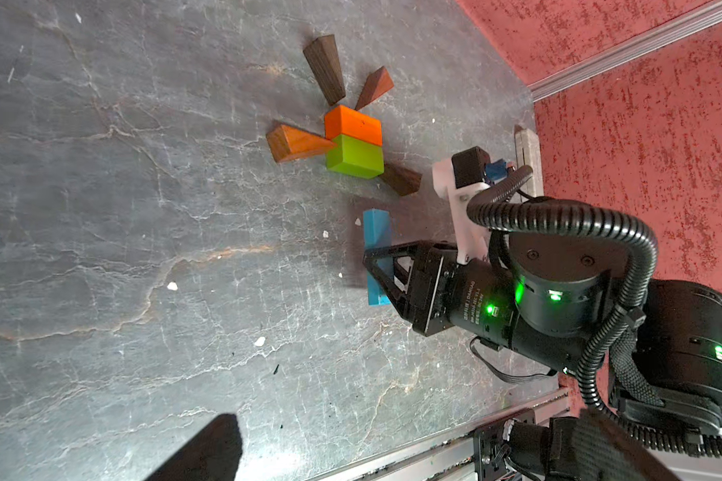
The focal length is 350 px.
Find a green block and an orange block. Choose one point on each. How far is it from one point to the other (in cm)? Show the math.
Green block: pixel (356, 159), depth ≈ 37.3 cm
Orange block: pixel (346, 123), depth ≈ 36.9 cm
Gap across the image ≈ 3.7 cm
Depth gap = 37.3 - 36.9 = 0.4 cm
Straight-line distance = √(gap across the image² + depth gap²) = √(3.7² + 0.4²) = 3.7 cm
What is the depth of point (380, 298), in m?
0.35
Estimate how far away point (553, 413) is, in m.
0.73
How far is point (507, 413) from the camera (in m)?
0.59
